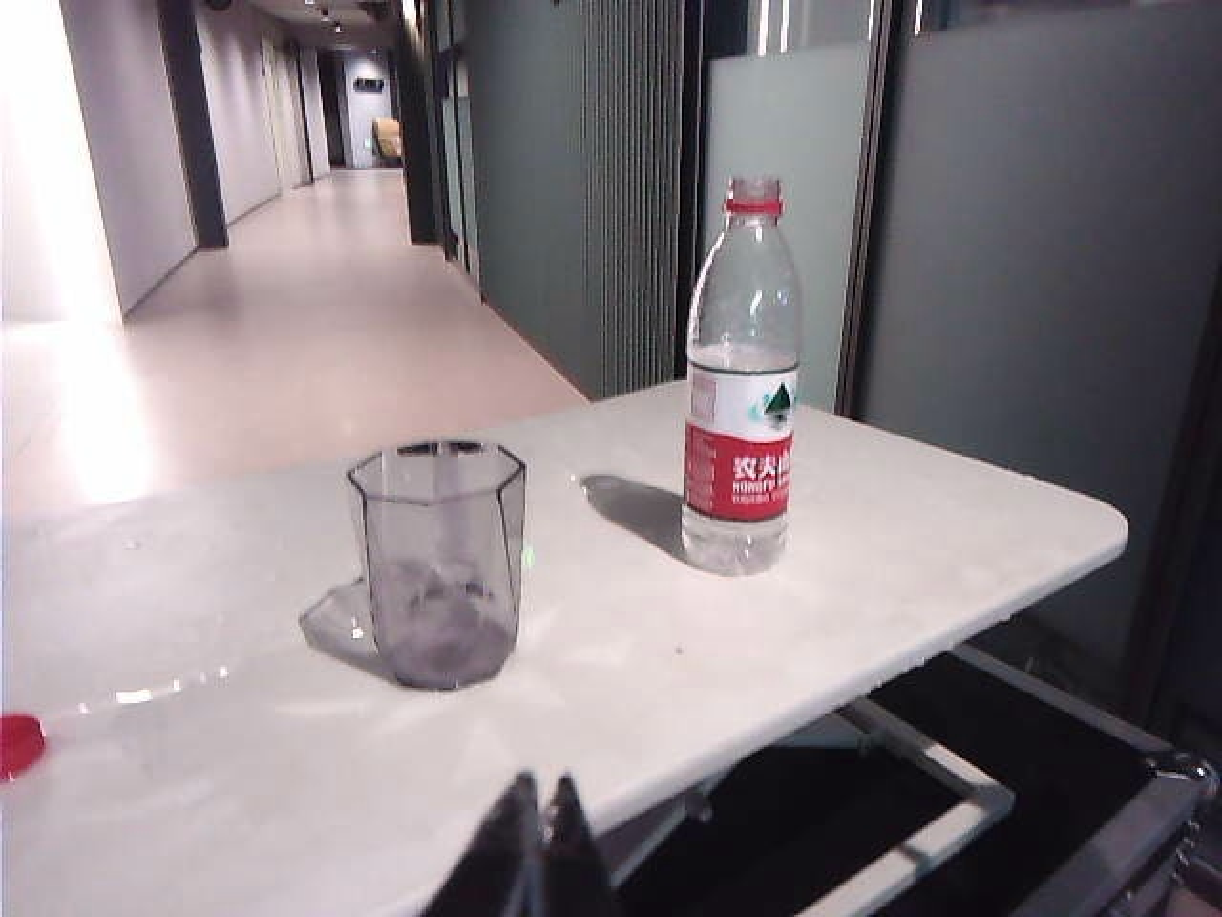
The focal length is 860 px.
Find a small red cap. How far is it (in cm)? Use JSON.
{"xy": [18, 744], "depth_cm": 36.4}
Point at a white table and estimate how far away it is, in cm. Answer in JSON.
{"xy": [919, 518], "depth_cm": 59.9}
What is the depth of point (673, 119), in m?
2.277
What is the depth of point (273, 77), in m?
6.991
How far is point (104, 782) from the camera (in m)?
0.360
